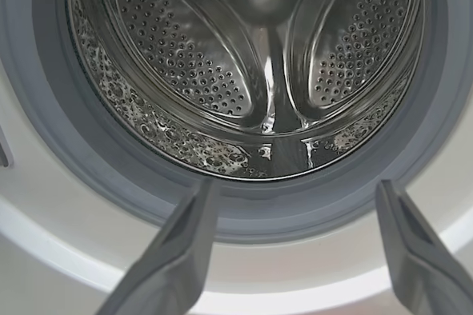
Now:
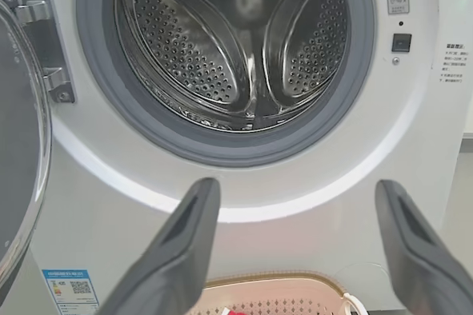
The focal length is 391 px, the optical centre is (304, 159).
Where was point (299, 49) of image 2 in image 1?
[329, 47]
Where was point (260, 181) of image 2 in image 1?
[292, 260]
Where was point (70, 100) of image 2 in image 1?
[2, 162]
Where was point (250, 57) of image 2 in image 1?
[266, 59]
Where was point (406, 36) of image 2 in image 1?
out of view
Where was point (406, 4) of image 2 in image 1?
out of view
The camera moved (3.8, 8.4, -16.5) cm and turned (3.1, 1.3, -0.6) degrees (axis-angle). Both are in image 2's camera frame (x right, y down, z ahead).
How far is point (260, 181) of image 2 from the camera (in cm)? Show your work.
In image 1: (292, 260)
Lens distortion: small
With the camera's turn undone = (292, 260) rotated by (-3.1, -1.3, 0.6) degrees = (282, 283)
Disparity in y = 283 - 181 = 102 px
Pixels from centre = 283 - 159 = 124 px
Depth = (focal length * move down - pixels from centre * move ahead) / disparity = (391 * 8.4 - 124 * (-16.5)) / 102 = (3284.4 - (-2046)) / 102 = 5330.4 / 102 = 52.3 cm
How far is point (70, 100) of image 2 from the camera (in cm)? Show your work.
In image 1: (2, 162)
Lens distortion: too large to triangulate
Estimated depth ≈ 44.6 cm
